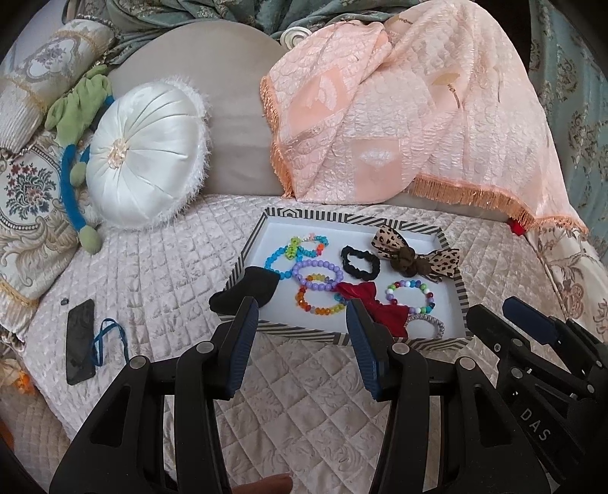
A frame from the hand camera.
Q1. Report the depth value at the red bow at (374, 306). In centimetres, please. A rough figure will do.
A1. 29cm

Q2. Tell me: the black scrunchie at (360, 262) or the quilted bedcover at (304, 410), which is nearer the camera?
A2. The quilted bedcover

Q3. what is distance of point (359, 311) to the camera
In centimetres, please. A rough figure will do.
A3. 10cm

